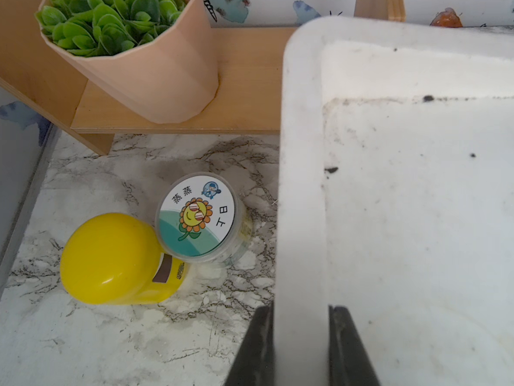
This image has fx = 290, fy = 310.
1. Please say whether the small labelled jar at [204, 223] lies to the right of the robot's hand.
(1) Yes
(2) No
(2)
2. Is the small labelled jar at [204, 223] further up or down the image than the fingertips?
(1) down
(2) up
(2)
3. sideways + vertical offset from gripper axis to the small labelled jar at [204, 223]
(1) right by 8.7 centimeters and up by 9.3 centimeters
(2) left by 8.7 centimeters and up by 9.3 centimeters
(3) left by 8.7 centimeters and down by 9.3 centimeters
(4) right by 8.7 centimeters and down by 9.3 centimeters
(3)
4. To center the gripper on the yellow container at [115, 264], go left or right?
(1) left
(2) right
(1)
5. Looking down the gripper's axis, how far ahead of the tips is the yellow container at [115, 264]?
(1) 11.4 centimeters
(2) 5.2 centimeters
(1)
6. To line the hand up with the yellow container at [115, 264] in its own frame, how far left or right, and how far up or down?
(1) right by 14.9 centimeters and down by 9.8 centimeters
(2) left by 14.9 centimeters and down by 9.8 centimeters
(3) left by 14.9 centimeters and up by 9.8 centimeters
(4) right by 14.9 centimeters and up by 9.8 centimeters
(2)
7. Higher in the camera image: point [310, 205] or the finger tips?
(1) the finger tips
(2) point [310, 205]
(2)
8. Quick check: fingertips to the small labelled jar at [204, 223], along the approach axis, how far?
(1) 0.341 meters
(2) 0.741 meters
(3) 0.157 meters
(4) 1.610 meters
(3)
